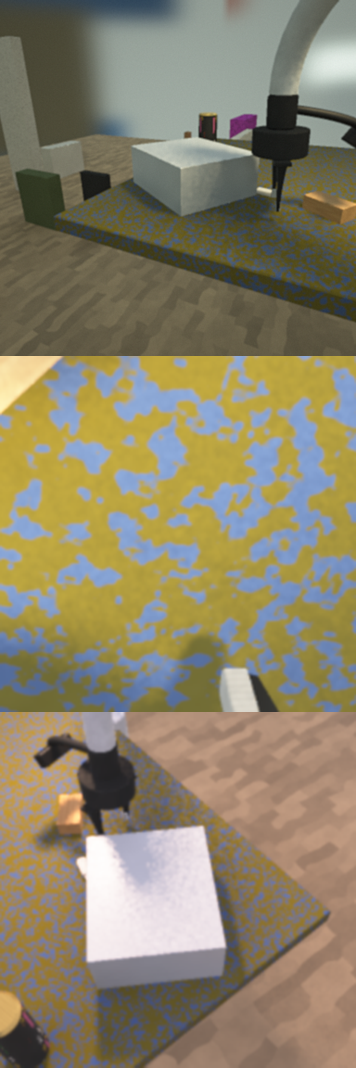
Q1. Estimate the camera's range to the spot at pixel (316, 482). Answer in centimetres.
A1. 13.7 cm.

Q2. Check if the spot at pixel (48, 460) is closer to camera than the spot at pixel (273, 625).
A2. Yes.

Q3. Estimate the camera's range to the spot at pixel (296, 511). Answer in centimetres.
A3. 14.0 cm.

Q4. Order the spot at pixel (347, 578) and the spot at pixel (228, 451) by distance to the camera: which is closest?
A4. The spot at pixel (228, 451).

Q5. So how far is the spot at pixel (347, 578) from the spot at pixel (296, 511) (centimetres)?
A5. 2.4 cm.

